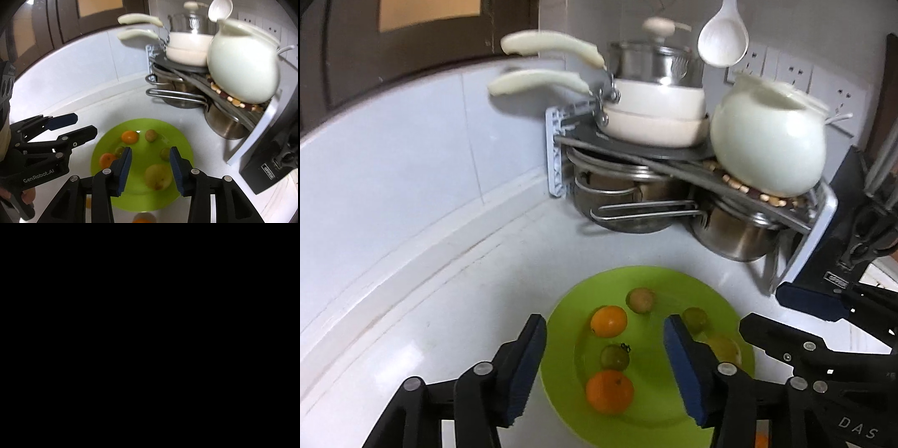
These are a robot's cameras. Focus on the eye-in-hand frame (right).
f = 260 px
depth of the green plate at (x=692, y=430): 18 centimetres
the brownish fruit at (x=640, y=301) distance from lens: 27 centimetres
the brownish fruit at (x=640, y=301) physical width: 3 centimetres
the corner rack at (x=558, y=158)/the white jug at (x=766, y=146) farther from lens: the corner rack
